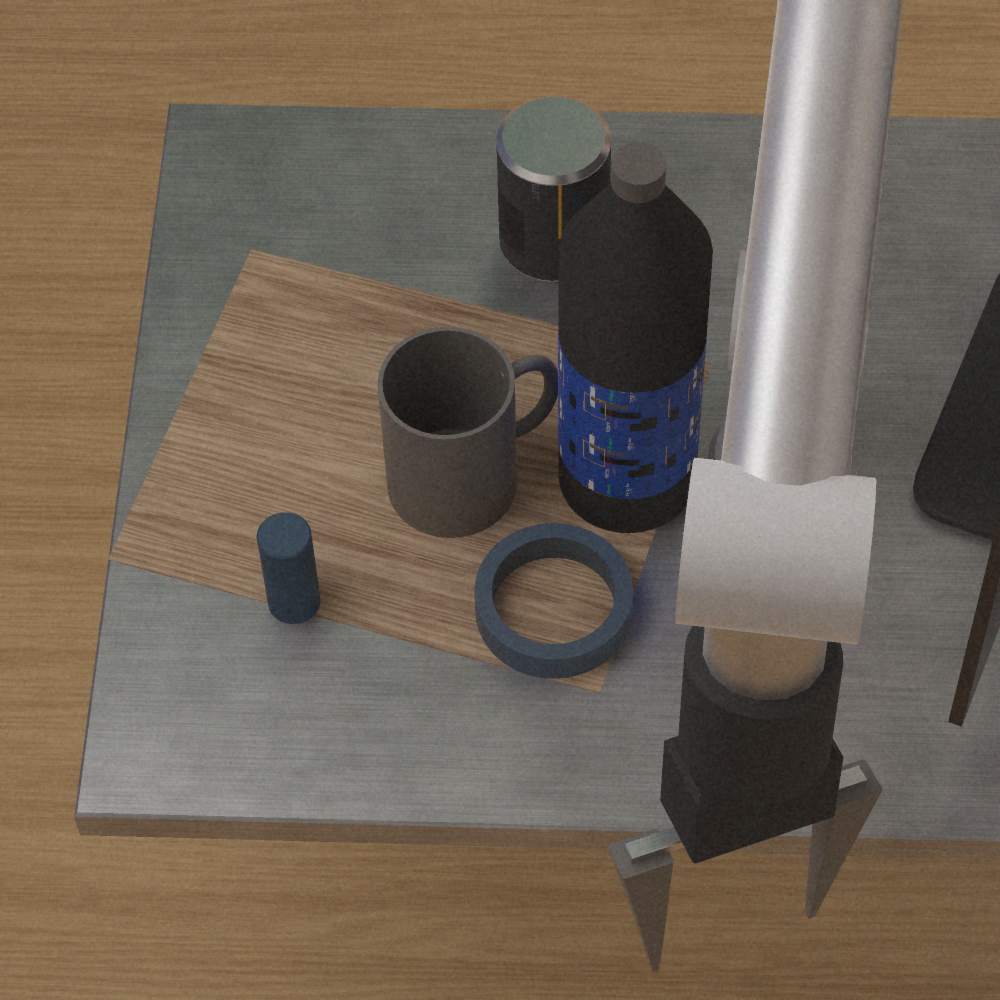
Input: For the log: distance between pixel <188, 573> and the mug at <452, 402>?
Output: Around 0.20 meters
Input: How far from the can at <547, 177> is the bottle at <631, 347>?
Output: Around 0.22 meters
Input: How far does the camera sit from the cylinder at <289, 567>?
Output: Around 1.68 meters
Input: How much distance separates the camera from the mug at <452, 402>?
Output: Around 1.78 meters
